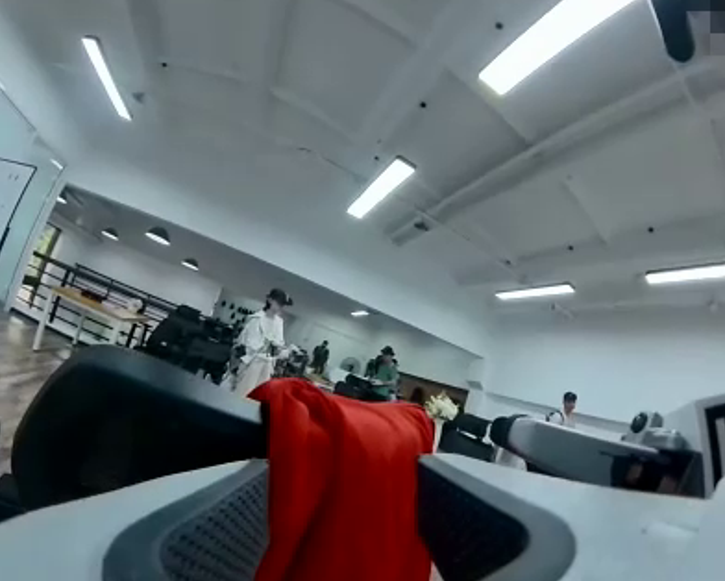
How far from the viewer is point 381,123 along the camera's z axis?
9.616 ft

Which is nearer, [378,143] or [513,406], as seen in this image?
[378,143]

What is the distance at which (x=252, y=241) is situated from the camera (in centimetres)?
411.1

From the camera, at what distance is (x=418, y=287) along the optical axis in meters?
5.199

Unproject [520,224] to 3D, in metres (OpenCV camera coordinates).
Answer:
(2.155, -0.928, 3.572)

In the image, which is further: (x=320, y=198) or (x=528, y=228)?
(x=320, y=198)

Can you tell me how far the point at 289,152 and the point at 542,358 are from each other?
220.89 inches

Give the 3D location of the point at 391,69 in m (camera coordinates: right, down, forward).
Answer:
(0.298, -2.145, 2.374)

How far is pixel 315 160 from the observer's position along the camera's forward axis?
388.5 cm

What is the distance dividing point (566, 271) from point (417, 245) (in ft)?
8.299

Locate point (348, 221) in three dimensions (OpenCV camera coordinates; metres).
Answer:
(-0.231, -1.196, 4.761)

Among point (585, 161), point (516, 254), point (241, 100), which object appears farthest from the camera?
point (516, 254)

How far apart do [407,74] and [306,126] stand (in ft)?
5.162

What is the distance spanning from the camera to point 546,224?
3355mm

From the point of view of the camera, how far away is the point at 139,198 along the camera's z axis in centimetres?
345.0

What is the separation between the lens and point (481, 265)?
491.1cm

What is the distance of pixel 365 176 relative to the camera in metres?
3.974

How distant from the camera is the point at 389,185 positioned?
8.578 feet

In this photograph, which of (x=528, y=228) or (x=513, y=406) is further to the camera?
(x=513, y=406)

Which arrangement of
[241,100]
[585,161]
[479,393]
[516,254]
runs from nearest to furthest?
[585,161] < [241,100] < [516,254] < [479,393]

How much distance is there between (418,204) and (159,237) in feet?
16.089

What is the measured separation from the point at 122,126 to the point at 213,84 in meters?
2.012

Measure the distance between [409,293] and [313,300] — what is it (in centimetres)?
215.9
